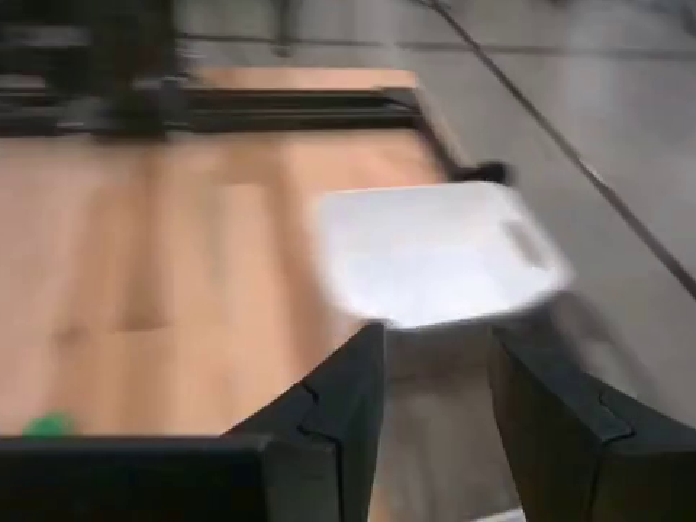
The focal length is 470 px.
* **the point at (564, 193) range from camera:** 2089 mm
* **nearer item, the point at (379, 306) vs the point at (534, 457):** the point at (534, 457)
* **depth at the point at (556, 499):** 68 mm
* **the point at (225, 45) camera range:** 2667 mm
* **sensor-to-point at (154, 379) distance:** 374 mm
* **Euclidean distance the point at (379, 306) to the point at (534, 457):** 275 mm
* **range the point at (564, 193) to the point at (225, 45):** 1971 mm
